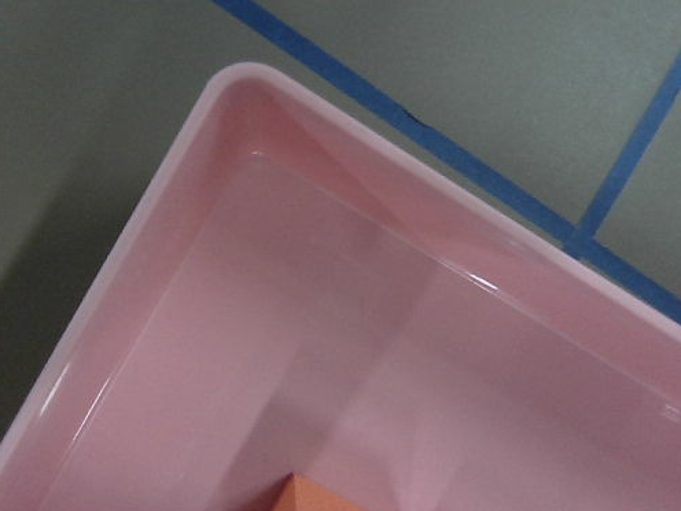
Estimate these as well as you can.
The range offset of the spot at pixel column 625, row 480 beyond the spot at pixel column 420, row 180 is 11.9 cm.
